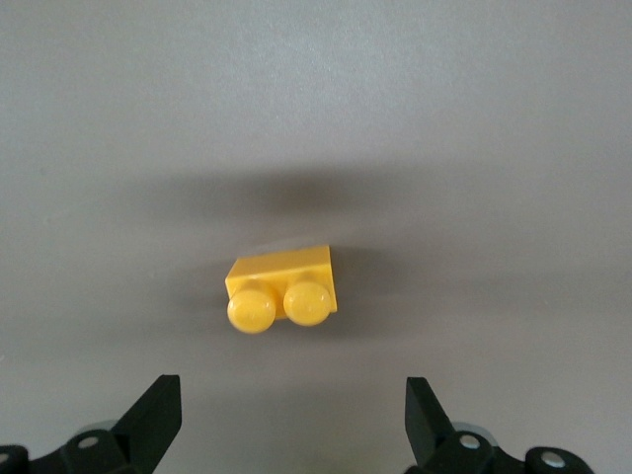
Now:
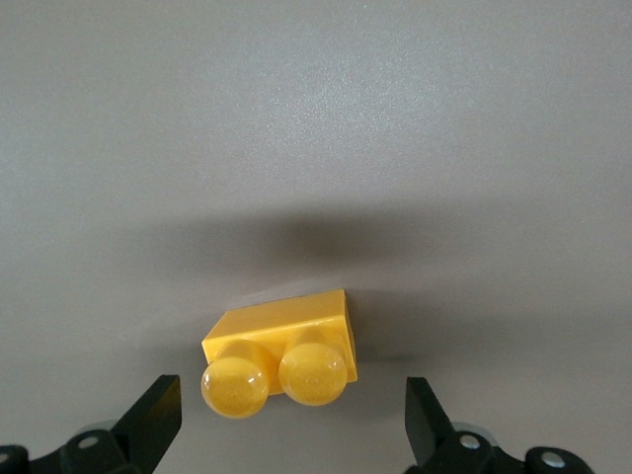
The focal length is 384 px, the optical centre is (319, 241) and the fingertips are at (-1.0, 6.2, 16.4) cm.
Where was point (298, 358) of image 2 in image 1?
[296, 293]
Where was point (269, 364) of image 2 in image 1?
[275, 296]
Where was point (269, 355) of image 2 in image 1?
[275, 290]
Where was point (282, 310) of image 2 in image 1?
[283, 259]
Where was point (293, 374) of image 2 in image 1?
[293, 304]
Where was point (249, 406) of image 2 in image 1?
[261, 324]
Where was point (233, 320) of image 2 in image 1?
[246, 264]
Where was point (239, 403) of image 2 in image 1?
[255, 321]
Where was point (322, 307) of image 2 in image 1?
[313, 257]
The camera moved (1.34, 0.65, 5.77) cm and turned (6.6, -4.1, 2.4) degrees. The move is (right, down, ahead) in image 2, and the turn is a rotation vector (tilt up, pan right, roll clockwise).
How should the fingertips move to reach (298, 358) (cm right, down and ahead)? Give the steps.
Match in image 1: (296, 293)
Lens distortion: small
Without the rotation = (296, 293) rotated by (-6.6, 4.1, -2.4) degrees = (327, 339)
Shift in x = 327 - 298 = 29 px
Pixels from centre = 327 - 319 = 8 px
Depth = (focal length * move right - pixels from centre * move ahead) / shift = (384 * 1.34 - 8 * 5.77) / 29 = (514.56 - 46.16) / 29 = 468.4 / 29 = 16.2 cm
Right of the camera = (x - centre x) * depth / focal length = (298 - 319) * 16.2 / 384 = -0.9 cm
Down from the camera = (y - centre y) * depth / focal length = (358 - 241) * 16.2 / 384 = 4.9 cm
From the fingertips = (right, down, depth) - fingertips = (-0.9, 4.9, 16.2) - (-1.0, 6.2, 16.4) = (0.1, -1.3, -0.2) cm
Between the fingers? maybe
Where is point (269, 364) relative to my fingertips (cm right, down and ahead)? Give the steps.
Match in image 1: (275, 296)
Lens distortion: small
Without the rotation = (275, 296) rotated by (-6.6, 4.1, -2.4) degrees = (305, 343)
Shift in x = 305 - 269 = 36 px
Pixels from centre = 305 - 319 = -14 px
Depth = (focal length * move right - pixels from centre * move ahead) / shift = (384 * 1.34 - (-14) * 5.77) / 36 = (514.56 - (-80.78)) / 36 = 595.34 / 36 = 16.5 cm
Right of the camera = (x - centre x) * depth / focal length = (269 - 319) * 16.5 / 384 = -2.1 cm
Down from the camera = (y - centre y) * depth / focal length = (364 - 241) * 16.5 / 384 = 5.3 cm
From the fingertips = (right, down, depth) - fingertips = (-2.1, 5.3, 16.5) - (-1.0, 6.2, 16.4) = (-1.1, -0.9, 0.1) cm
Between the fingers? yes
